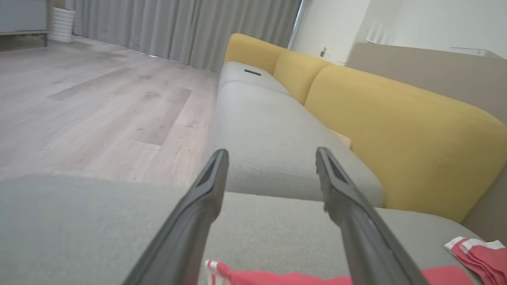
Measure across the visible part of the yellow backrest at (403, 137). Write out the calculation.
Physical span: about 44.5 cm
Endpoints: (385, 195), (420, 88)
Apparent span = sqrt((420 - 385)^2 + (195 - 88)^2) = 113 px
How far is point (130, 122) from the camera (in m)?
1.302
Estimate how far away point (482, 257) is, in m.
0.399
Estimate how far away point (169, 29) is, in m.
3.193
